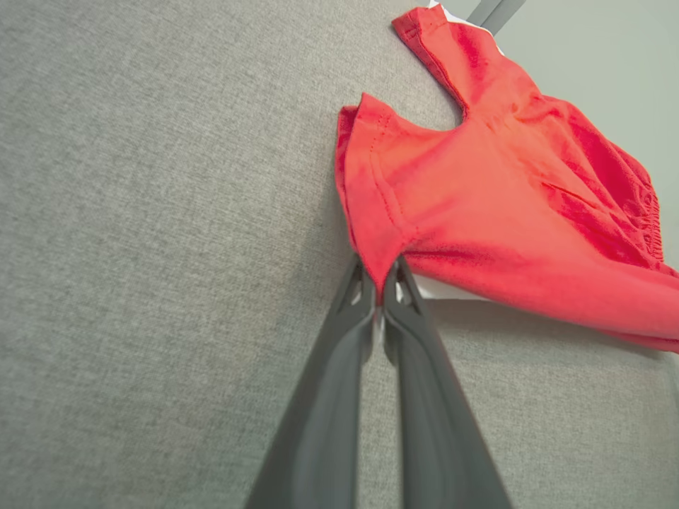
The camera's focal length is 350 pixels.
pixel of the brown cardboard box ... not in frame
the garment near (x=502, y=211) camera range (inches) ... 7
the spot at pixel (x=651, y=171) to the spot at pixel (x=489, y=164) depth separation (inches) ... 24
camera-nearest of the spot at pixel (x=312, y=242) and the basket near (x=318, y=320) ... not in frame
